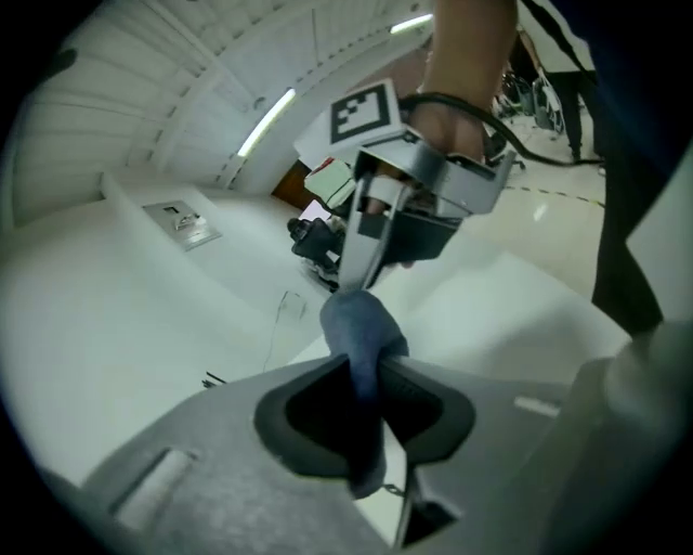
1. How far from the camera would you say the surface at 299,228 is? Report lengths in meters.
1.720 m
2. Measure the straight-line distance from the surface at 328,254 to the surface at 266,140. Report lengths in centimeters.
263.3 cm
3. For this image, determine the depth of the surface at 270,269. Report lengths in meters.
1.475 m
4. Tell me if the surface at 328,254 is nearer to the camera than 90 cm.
no
